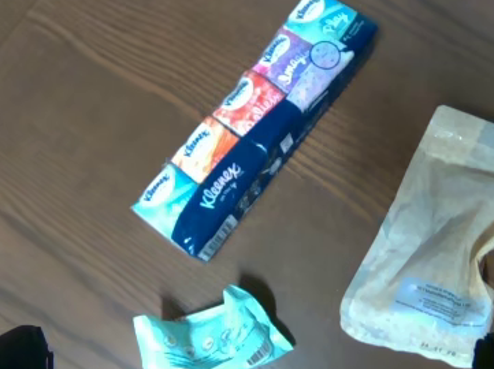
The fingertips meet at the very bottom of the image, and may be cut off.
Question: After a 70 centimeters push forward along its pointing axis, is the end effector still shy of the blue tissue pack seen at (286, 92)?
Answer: No.

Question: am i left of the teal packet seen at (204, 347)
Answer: No.

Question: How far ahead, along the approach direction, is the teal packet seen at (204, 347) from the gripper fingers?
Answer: 21.2 centimeters.

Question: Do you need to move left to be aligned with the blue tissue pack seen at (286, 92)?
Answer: No.

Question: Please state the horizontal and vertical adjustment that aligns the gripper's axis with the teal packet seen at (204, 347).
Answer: 4.7 centimeters left / 21.0 centimeters down.

